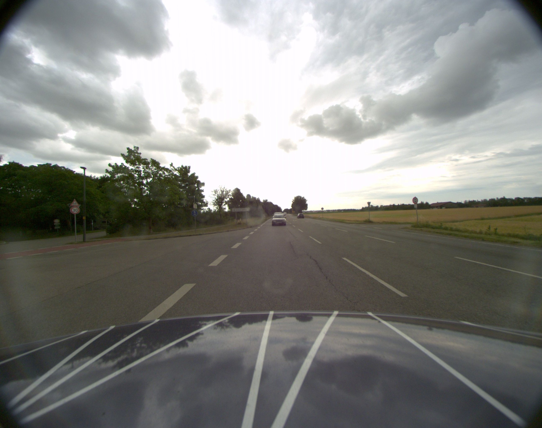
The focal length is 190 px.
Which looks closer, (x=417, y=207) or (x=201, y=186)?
(x=417, y=207)

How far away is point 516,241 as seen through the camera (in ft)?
33.0

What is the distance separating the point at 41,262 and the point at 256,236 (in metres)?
10.5

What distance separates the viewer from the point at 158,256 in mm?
8227

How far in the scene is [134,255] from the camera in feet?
29.1

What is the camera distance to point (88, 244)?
1433 centimetres

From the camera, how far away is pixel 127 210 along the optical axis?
2304 cm

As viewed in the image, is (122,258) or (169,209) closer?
(122,258)

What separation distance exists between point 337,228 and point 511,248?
11570 millimetres

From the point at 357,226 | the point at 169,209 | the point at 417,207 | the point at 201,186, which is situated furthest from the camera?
the point at 201,186

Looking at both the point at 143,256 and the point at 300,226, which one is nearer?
the point at 143,256

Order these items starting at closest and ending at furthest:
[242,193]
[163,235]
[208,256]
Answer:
[208,256]
[163,235]
[242,193]

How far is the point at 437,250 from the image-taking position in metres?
7.77

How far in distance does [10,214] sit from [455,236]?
67899 mm

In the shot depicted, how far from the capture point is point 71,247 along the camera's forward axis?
529 inches

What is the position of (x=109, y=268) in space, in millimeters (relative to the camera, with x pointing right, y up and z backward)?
(-5725, -1840, -6721)

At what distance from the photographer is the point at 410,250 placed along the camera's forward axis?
7962mm

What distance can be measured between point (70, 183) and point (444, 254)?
48.6m

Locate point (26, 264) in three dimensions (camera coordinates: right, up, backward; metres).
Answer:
(-10.57, -2.08, -8.18)

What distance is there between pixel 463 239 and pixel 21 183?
2612 inches

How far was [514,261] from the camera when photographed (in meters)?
5.99

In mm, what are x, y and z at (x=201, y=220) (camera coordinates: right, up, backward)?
(-12541, -816, -33856)

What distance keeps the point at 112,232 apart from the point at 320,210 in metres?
39.0
